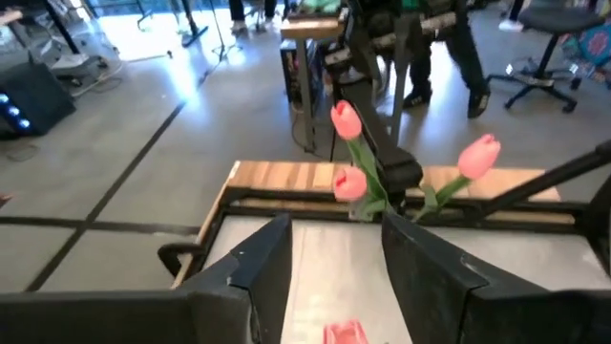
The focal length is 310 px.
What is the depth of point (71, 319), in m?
0.04
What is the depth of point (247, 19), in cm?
421.6
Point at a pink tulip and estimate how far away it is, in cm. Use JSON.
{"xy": [478, 156], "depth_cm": 30.0}
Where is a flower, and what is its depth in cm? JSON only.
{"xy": [350, 178], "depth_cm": 30.4}
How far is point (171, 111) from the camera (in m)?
2.79
